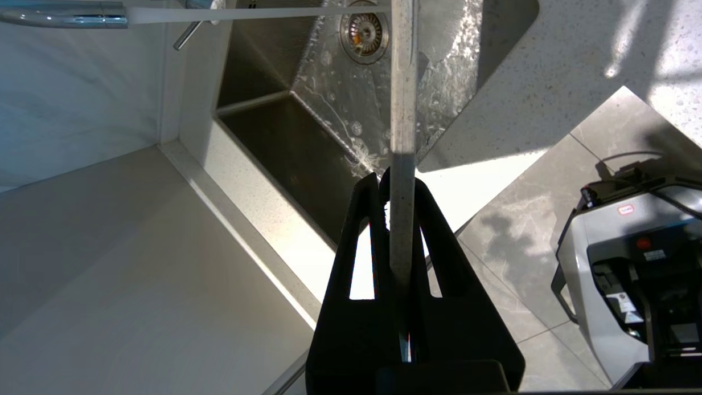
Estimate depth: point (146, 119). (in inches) 28.5 inches
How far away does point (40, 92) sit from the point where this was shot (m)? 0.544 metres
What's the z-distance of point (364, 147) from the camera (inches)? 31.5 inches
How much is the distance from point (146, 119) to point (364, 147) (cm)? 44.4 centimetres
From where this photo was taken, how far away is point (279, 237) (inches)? 31.3 inches
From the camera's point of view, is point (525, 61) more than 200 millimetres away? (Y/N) Y
